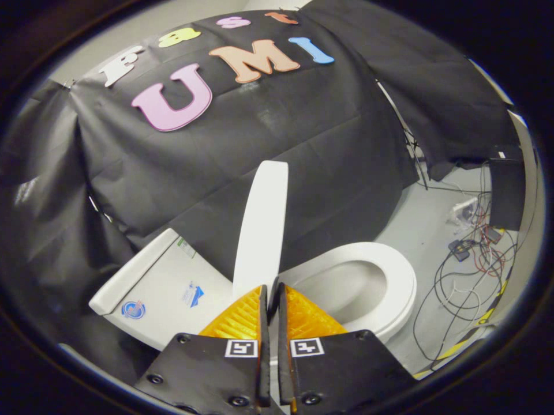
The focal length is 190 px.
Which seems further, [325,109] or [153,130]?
[325,109]

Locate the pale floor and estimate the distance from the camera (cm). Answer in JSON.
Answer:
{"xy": [419, 230], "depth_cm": 76.2}

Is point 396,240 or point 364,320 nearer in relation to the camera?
point 364,320

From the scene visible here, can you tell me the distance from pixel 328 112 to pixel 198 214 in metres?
0.75

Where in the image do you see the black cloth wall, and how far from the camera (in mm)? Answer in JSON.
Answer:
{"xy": [223, 150], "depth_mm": 669}

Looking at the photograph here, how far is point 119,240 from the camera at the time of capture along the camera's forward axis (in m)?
0.49

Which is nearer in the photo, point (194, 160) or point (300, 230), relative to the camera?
point (194, 160)

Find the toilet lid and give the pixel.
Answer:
[264, 222]

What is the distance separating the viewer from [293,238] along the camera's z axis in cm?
78.1

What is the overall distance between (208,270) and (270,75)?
2.974 ft

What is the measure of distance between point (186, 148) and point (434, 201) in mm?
1314

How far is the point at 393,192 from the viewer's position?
921 mm

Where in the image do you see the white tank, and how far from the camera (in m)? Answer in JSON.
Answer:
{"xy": [159, 287], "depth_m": 0.295}

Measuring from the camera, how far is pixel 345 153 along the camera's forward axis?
777mm

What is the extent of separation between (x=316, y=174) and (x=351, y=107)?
1.512 ft

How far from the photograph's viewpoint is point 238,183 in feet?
2.29

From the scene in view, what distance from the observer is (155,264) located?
0.33 metres

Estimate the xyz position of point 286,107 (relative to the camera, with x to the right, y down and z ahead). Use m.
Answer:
(0.041, -0.484, 0.691)

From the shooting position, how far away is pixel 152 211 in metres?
0.63

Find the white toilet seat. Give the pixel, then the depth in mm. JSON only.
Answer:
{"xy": [396, 287], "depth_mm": 264}

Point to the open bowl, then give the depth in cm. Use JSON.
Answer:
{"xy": [345, 287], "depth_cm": 41.6}

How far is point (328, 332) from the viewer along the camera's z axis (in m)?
0.07

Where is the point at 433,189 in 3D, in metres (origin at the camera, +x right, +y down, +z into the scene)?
(1.025, -0.151, 0.918)
